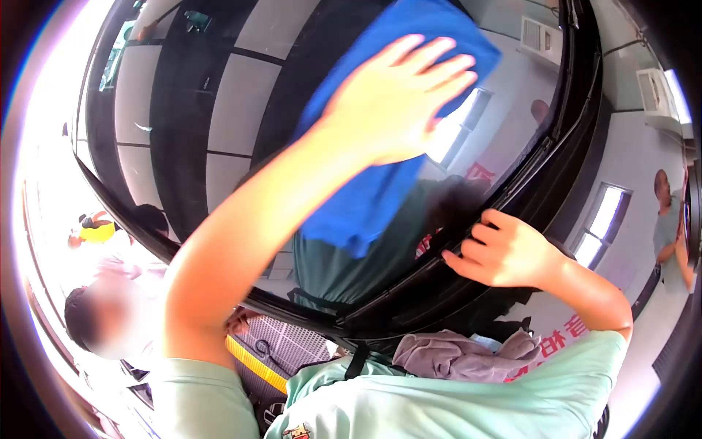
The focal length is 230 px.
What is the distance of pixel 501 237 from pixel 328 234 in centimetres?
21.2

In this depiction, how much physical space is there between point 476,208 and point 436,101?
169 millimetres

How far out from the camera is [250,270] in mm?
186

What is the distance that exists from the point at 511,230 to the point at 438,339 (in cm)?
23.5

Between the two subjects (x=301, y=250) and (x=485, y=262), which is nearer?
(x=485, y=262)

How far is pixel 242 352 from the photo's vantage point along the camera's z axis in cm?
212.5

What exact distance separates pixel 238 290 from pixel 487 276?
0.270 metres

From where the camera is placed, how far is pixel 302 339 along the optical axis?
1863 mm

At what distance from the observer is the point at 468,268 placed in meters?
0.248

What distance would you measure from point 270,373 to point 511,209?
9.469 feet

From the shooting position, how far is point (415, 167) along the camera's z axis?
0.246 meters

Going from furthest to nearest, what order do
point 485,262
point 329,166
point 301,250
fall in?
point 301,250 > point 485,262 > point 329,166

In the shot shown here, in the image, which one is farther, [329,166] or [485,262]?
[485,262]

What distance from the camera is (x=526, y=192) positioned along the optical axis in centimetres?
30.7

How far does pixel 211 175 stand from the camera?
45.61 inches

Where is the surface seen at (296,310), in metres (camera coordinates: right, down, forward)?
(-0.122, 0.175, 0.379)

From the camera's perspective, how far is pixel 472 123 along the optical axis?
1.470 m

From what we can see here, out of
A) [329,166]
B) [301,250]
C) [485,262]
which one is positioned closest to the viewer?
[329,166]

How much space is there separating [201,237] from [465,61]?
32.4 centimetres

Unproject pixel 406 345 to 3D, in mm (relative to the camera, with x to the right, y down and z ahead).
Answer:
(88, 255, 382)

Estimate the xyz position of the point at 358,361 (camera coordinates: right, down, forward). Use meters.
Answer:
(-0.009, 0.352, 0.460)

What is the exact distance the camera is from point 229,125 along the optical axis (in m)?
1.126
